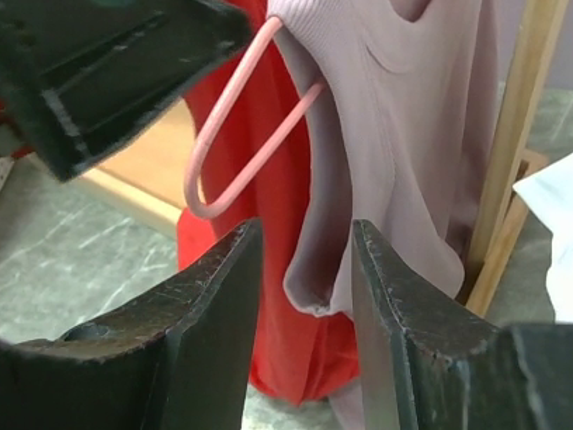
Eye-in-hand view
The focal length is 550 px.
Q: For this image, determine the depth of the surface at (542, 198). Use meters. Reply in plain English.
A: From the lens, the surface at (542, 198) is about 0.209 m away.
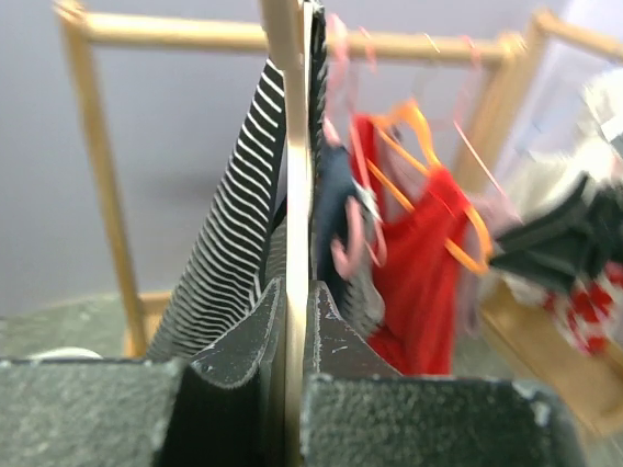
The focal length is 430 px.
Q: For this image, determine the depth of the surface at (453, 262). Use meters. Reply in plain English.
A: From the lens, the surface at (453, 262) is about 0.534 m away.
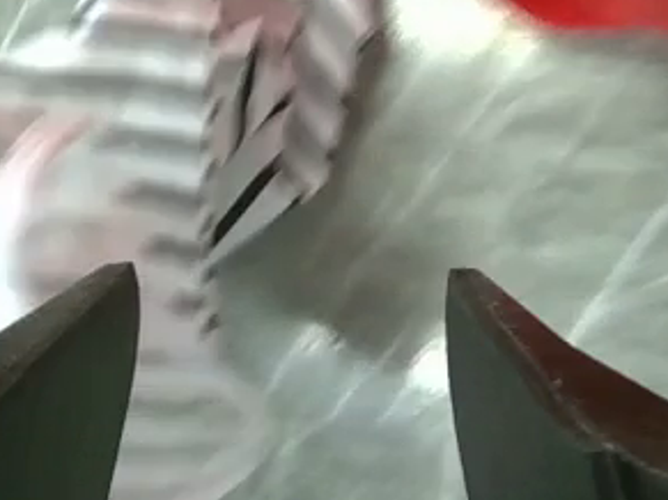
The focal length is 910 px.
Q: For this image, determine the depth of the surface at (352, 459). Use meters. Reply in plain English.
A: From the lens, the surface at (352, 459) is about 0.373 m away.
